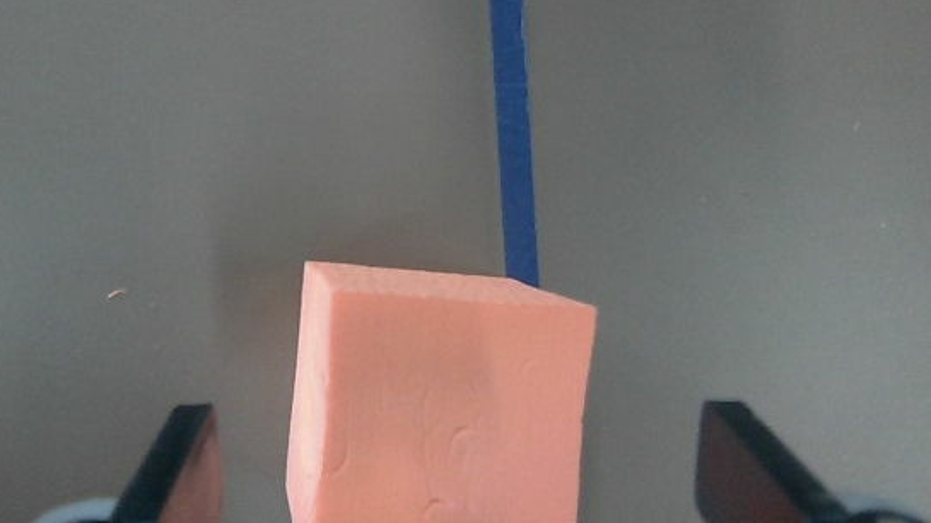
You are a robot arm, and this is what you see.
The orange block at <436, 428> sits 0.6 cm from the gripper's fingertips.
